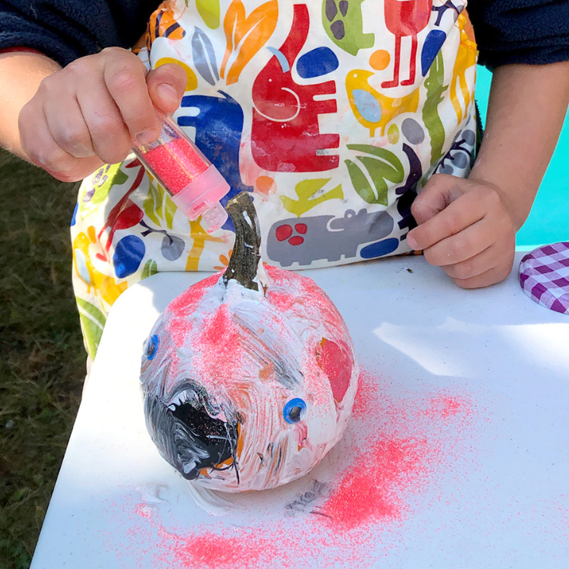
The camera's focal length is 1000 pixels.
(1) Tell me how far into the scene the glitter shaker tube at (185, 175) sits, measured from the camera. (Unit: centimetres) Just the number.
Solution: 56.6
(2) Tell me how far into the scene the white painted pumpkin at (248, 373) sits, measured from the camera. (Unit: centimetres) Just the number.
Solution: 52.7
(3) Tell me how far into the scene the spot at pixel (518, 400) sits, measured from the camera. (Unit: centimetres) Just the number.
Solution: 59.8
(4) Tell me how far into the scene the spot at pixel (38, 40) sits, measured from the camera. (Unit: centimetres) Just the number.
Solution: 67.6
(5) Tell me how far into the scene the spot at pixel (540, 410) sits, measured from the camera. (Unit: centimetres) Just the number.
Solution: 59.2
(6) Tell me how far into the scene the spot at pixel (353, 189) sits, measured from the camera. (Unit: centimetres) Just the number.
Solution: 71.2
